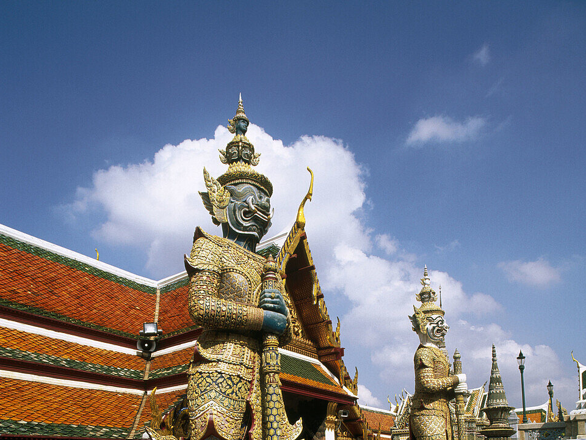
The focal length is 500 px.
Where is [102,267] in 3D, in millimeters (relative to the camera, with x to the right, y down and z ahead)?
(-4153, 1046, 10663)

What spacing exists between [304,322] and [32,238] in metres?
5.93

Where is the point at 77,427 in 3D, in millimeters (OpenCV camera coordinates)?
(-2874, 2760, 6513)

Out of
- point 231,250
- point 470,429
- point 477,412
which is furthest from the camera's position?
point 477,412

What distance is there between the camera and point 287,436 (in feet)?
18.5

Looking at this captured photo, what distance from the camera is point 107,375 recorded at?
791 cm

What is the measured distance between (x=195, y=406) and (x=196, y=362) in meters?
0.47

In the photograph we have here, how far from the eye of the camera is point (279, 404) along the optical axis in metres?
5.74

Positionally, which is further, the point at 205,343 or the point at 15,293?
the point at 15,293

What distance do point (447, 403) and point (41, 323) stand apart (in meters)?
8.10

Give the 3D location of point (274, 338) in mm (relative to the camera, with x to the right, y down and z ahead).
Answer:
(-217, 1416, 5894)

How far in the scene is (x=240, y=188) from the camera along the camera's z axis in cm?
664

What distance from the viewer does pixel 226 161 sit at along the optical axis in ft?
23.5

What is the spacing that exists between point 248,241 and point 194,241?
2.43 ft

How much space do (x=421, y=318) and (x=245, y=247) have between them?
21.1ft

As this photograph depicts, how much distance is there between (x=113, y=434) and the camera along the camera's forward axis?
268 inches

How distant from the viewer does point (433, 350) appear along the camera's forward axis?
10868 mm

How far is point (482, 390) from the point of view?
29.0m

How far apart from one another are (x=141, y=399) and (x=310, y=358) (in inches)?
157

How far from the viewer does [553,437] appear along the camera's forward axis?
14681 millimetres

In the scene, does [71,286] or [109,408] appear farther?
[71,286]

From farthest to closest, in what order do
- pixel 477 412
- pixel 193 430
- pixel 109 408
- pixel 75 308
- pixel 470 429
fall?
1. pixel 477 412
2. pixel 470 429
3. pixel 75 308
4. pixel 109 408
5. pixel 193 430

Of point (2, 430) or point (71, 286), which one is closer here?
point (2, 430)
